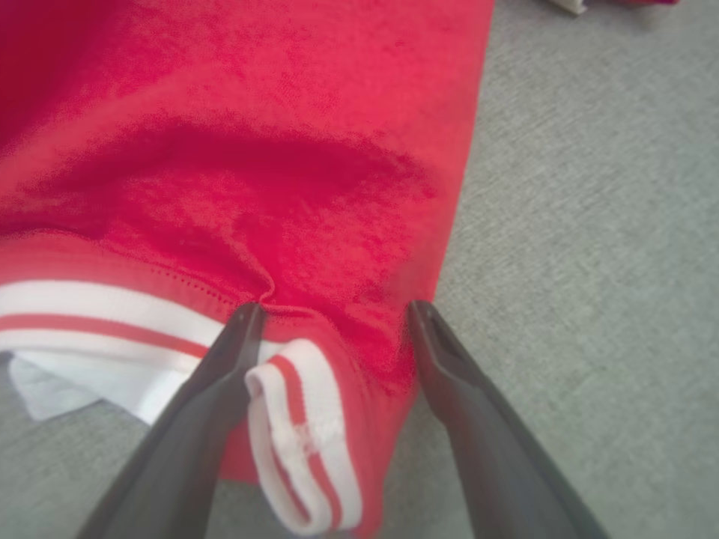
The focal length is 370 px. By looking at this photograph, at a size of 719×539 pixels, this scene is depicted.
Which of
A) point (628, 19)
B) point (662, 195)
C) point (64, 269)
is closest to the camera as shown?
point (64, 269)

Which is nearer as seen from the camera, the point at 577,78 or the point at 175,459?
the point at 175,459

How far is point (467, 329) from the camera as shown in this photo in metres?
0.10

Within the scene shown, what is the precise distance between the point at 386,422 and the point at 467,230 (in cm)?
5.8

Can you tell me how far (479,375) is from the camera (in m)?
0.08

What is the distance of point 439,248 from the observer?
105mm

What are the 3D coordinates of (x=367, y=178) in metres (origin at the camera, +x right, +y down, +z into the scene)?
(0.002, -0.025, 0.105)

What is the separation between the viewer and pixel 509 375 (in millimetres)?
97

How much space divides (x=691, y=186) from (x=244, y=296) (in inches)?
5.73

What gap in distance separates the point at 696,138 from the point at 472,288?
101mm

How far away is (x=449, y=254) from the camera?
0.10m

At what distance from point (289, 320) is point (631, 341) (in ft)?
0.31

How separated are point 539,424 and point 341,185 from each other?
8.3 cm

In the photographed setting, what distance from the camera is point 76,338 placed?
0.09 metres

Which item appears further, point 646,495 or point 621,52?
point 621,52

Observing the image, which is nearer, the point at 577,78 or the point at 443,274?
the point at 443,274

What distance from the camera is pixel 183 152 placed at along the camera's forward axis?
10.1 centimetres

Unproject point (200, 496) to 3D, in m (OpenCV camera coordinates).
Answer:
(-0.028, 0.040, 0.060)

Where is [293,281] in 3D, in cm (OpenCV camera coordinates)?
(-1.8, 0.3, 9.8)

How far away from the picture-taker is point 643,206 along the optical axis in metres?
0.12

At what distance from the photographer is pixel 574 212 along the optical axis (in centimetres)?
11.3

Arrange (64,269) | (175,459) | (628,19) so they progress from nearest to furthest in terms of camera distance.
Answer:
(175,459) < (64,269) < (628,19)

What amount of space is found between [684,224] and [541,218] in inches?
1.90
